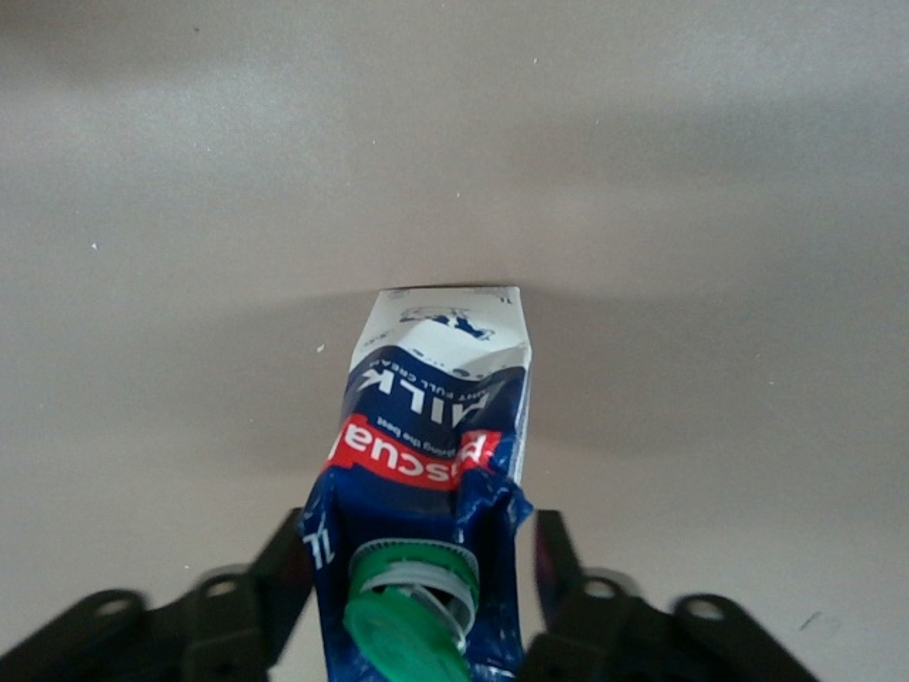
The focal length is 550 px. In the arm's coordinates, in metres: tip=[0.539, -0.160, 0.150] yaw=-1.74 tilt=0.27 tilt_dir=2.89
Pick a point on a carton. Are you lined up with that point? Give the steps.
Carton: pixel (432, 426)
Where the gripper would land: (446, 359)
Offset right in the picture: about 0.003 m
Offset up in the picture: about 0.037 m (as if seen from straight overhead; perspective puts the point's pixel below the landing spot)
Picture right, in the arm's axes = (cos(yaw), sin(yaw)) = (cos(-1.74), sin(-1.74)) = (-0.168, -0.986)
Picture up, in the arm's axes = (-sin(yaw), cos(yaw)) = (0.986, -0.168)
Move = offset right * picture right + offset up * picture up = 0.003 * (-0.168, -0.986) + 0.037 * (0.986, -0.168) = (0.036, -0.009) m
New position = tip + move = (0.539, -0.160) + (0.036, -0.009) = (0.575, -0.169) m
Length of the move = sqrt(0.036^2 + (-0.009)^2) = 0.037 m
Lined up (within 0.02 m)? 0.037 >= 0.02, so no
